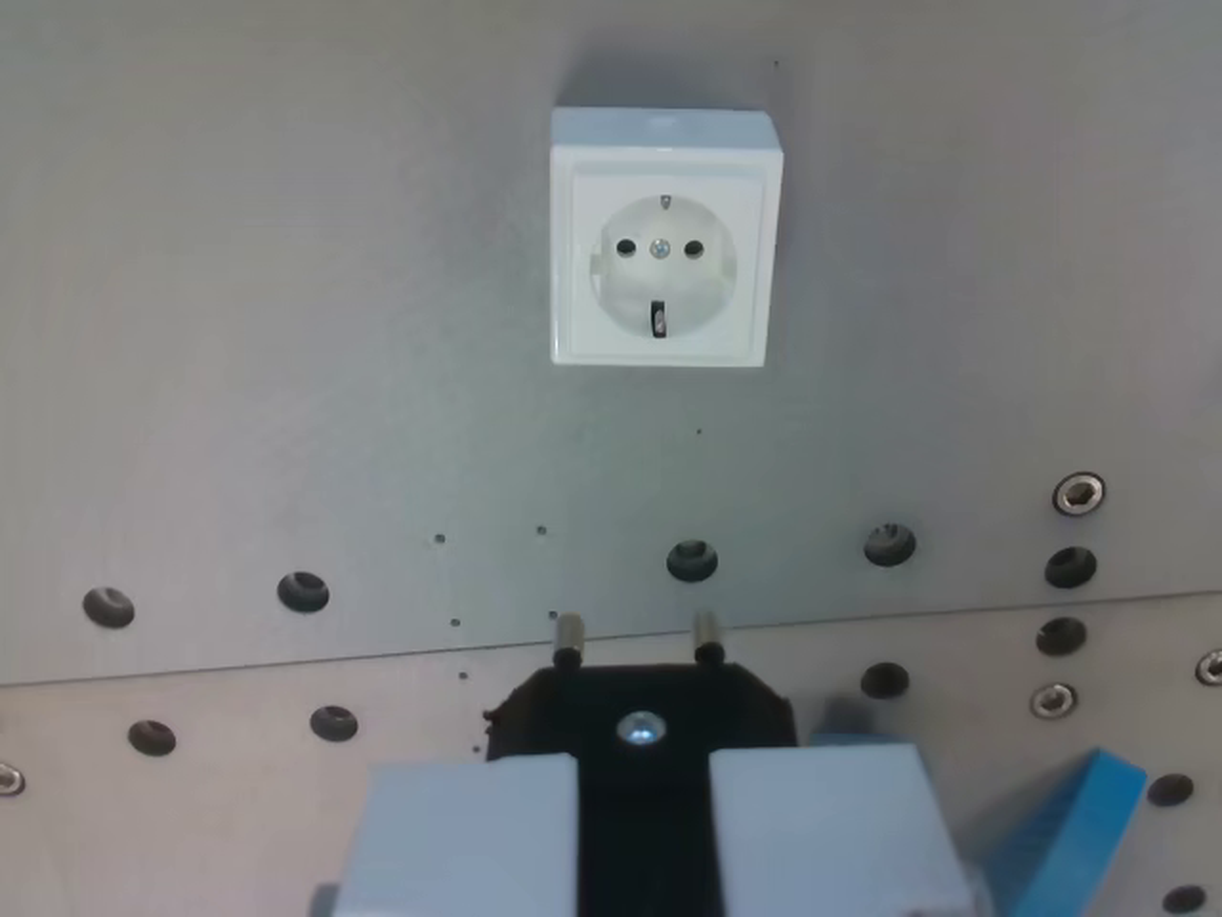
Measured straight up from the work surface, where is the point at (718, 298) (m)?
About 0.045 m.
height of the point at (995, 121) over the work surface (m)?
About 0.000 m.
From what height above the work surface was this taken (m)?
About 0.350 m.
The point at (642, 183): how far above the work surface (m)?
About 0.050 m.
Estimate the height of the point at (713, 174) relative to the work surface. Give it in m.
About 0.048 m.
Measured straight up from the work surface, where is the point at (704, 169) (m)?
About 0.048 m.
